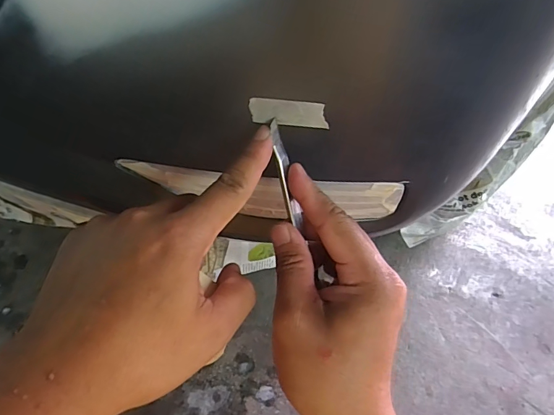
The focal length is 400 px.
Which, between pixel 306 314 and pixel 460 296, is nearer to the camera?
pixel 306 314

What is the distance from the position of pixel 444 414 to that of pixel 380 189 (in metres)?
0.713

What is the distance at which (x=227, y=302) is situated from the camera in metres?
0.223

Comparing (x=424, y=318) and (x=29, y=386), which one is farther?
(x=424, y=318)

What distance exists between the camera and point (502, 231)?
1.197 m

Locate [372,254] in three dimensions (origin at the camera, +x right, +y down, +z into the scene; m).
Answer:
(0.054, 0.027, 0.229)

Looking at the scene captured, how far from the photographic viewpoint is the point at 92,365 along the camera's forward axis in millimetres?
176

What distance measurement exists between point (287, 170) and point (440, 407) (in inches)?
31.13

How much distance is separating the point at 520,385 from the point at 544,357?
0.107 m

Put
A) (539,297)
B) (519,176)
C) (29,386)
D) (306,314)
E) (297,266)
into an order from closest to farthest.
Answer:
1. (29,386)
2. (306,314)
3. (297,266)
4. (539,297)
5. (519,176)

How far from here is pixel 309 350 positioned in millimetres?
221

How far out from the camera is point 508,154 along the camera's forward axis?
675 mm

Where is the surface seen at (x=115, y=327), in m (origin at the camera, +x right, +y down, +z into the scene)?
(-0.073, 0.054, 0.182)

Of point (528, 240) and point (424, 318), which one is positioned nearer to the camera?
point (424, 318)

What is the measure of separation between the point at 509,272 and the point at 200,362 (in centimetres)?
110.0

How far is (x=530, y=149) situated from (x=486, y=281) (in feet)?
1.457

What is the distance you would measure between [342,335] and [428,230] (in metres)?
0.647

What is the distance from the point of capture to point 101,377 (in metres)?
0.177

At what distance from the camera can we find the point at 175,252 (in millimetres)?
197

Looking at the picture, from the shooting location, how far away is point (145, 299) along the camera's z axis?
0.186m

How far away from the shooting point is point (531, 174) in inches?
54.43

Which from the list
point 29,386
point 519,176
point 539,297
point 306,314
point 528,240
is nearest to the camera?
point 29,386

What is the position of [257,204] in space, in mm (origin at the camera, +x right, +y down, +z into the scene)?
(-16, -2, 332)
